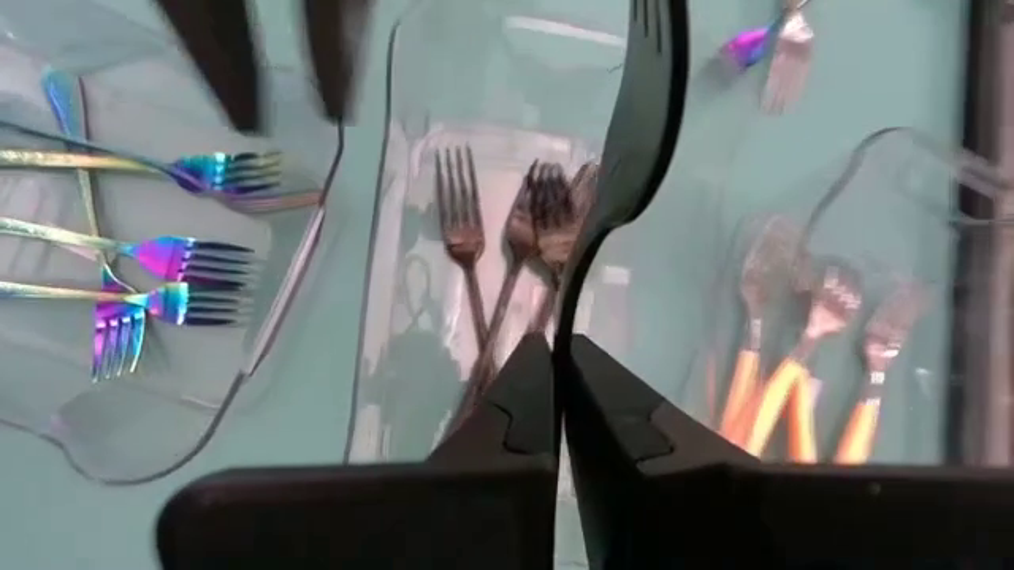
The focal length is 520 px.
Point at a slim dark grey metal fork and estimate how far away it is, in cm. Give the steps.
Location: (460, 208)
Edges: (451, 151), (478, 344)
Span in pixels = sqrt((478 - 451)^2 + (344 - 151)^2) = 195 px
Real span: about 12.2 cm
Distance = focal length * real span / span in pixels = 520 * 12.2 / 195 = 32.5 cm
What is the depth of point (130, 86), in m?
0.298
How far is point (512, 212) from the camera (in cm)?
32.3
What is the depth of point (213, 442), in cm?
28.1
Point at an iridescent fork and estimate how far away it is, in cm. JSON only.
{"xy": [216, 263], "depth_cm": 29.1}
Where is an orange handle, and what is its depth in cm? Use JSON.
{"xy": [861, 428], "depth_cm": 34.1}
